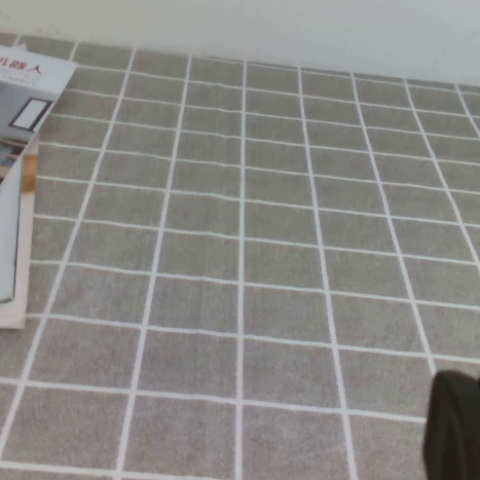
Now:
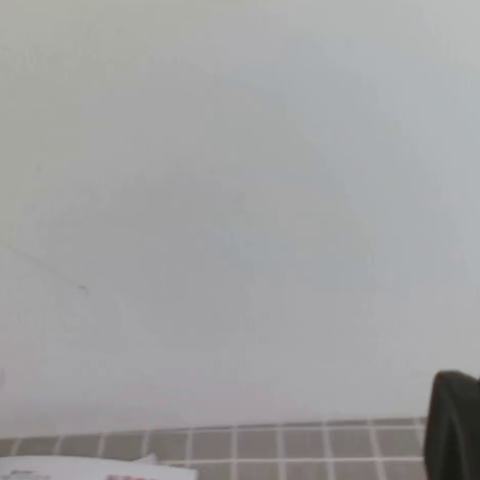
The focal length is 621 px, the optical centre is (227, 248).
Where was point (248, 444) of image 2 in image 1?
[148, 63]
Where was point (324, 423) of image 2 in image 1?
[244, 61]
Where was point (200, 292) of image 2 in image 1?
out of view
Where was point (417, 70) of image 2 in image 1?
out of view
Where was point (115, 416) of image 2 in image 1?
out of view
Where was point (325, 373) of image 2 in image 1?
out of view
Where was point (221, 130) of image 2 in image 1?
out of view
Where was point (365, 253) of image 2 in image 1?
out of view
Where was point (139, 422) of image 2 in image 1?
[11, 21]
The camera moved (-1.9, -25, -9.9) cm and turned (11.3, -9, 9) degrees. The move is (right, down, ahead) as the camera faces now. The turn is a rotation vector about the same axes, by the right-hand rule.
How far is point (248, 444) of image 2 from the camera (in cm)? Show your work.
In image 1: (148, 63)
Lens distortion: small
Without the rotation = (148, 63) rotated by (-11.3, 9, -9) degrees = (230, 198)
Parallax in y = 198 - 444 = -246 px
Pixels from centre = 198 - 248 = -50 px
Depth = (focal length * move down - pixels from centre * move ahead) / parallax = (621 * (-25) - (-50) * (-9.9)) / (-246) = (-15525 - 495) / (-246) = -16020 / (-246) = 65.1 cm
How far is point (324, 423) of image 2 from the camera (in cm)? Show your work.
In image 1: (244, 61)
Lens distortion: small
Without the rotation = (244, 61) rotated by (-11.3, 9, -9) degrees = (321, 179)
Parallax in y = 179 - 423 = -244 px
Pixels from centre = 179 - 248 = -69 px
Depth = (focal length * move down - pixels from centre * move ahead) / parallax = (621 * (-25) - (-69) * (-9.9)) / (-244) = (-15525 - 683.1) / (-244) = -16208.1 / (-244) = 66.4 cm
